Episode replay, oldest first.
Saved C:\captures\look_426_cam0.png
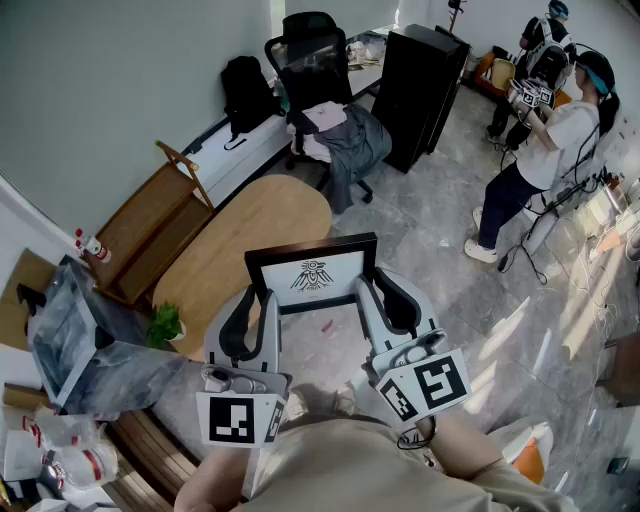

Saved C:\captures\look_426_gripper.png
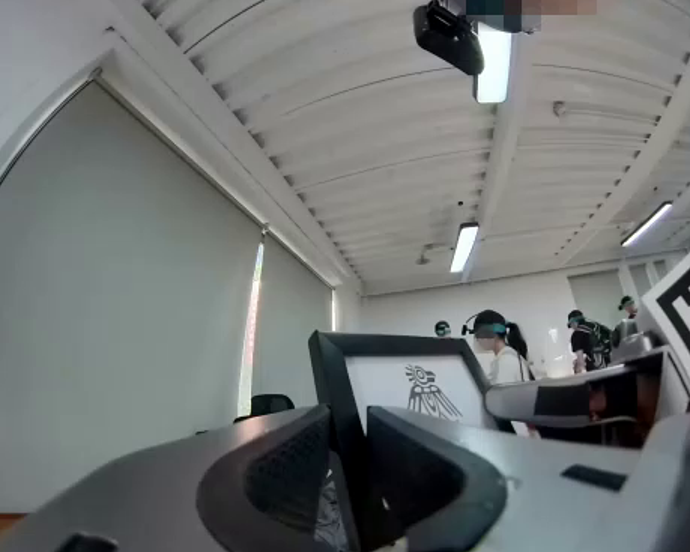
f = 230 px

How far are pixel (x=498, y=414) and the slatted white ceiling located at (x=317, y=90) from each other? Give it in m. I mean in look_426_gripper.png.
1.92 metres
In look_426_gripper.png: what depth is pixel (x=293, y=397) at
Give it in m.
Its depth is about 2.15 metres.
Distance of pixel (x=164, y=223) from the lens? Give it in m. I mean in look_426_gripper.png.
The depth is 1.20 metres.
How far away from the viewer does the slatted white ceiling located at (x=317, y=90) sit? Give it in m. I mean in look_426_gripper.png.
Its depth is about 1.39 metres.
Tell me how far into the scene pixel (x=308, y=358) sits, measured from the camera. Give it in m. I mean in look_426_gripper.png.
About 2.63 metres.
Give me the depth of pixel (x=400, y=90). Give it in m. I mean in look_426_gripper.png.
I'd estimate 1.39 metres.
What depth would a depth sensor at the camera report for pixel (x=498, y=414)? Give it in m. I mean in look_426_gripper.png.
I'd say 0.13 metres.
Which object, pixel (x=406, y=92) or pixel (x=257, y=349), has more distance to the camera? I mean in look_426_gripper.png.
Pixel (x=257, y=349).
